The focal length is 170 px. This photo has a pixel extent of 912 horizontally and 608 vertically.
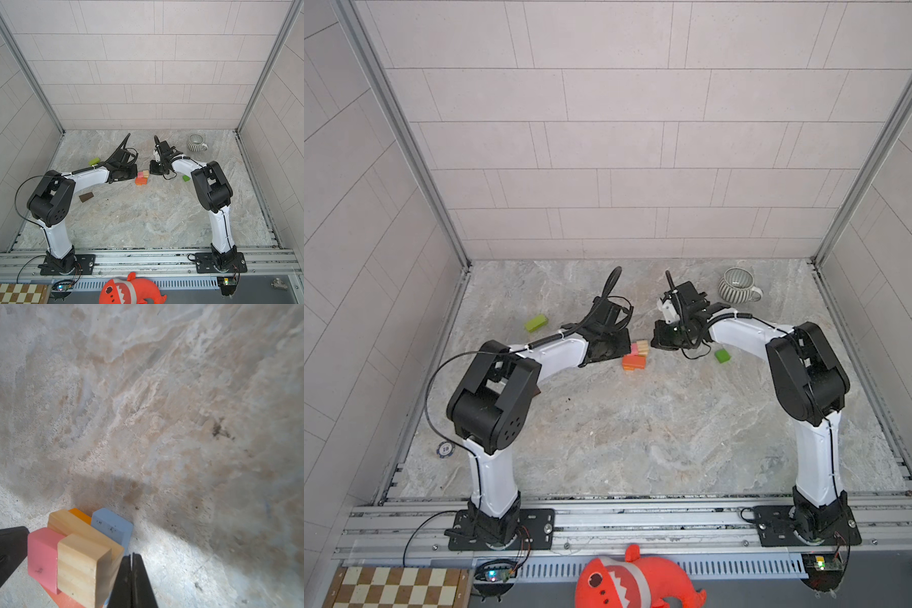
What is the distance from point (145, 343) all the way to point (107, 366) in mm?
32

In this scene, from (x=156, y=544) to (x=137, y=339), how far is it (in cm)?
13.1

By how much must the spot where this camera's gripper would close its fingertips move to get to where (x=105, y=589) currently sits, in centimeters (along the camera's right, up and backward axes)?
(-1.4, -1.6, -0.2)

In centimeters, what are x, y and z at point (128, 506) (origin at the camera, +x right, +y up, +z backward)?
(-1.9, -3.6, -12.5)

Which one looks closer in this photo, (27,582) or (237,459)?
(237,459)

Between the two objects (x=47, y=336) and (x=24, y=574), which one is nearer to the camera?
(x=47, y=336)

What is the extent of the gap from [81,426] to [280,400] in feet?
0.430

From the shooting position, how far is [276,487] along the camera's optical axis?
0.307 ft

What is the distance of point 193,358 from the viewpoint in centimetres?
10.6

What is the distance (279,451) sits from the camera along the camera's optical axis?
9.3cm

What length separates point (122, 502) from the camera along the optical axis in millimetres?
127

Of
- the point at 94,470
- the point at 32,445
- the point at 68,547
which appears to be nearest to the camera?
the point at 68,547

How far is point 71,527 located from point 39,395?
4.94 inches

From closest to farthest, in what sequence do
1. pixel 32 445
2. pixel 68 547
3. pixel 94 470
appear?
pixel 68 547
pixel 94 470
pixel 32 445

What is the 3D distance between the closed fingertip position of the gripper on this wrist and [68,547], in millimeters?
36

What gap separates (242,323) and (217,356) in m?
0.016

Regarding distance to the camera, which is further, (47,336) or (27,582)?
(27,582)

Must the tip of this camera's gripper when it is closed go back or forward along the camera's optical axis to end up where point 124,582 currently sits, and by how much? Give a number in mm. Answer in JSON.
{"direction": "back", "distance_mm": 21}

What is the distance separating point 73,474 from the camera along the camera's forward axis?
14.5 cm

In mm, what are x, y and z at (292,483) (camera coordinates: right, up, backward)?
(67, -13, -91)

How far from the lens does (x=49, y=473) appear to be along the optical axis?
0.514 ft

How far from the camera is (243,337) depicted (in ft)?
0.321

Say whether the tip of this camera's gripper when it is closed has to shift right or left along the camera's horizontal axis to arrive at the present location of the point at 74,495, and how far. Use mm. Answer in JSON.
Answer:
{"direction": "left", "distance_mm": 57}

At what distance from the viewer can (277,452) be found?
0.306 feet

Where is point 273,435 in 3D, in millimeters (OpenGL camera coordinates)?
(59, 9, -94)

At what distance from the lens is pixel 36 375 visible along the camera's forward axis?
0.523 ft

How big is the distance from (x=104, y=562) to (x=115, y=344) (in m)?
0.135
